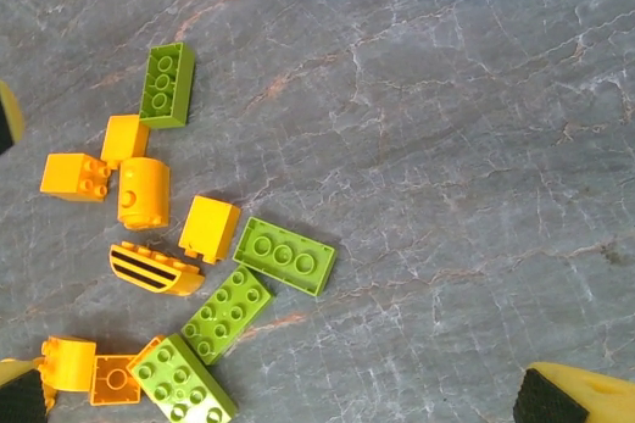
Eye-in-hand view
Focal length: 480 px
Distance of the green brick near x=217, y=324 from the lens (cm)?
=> 31.0cm
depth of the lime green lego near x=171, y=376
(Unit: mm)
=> 295mm
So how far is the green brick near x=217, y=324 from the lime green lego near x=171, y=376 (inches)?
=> 1.6in
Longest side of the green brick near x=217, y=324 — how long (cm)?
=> 6.2cm
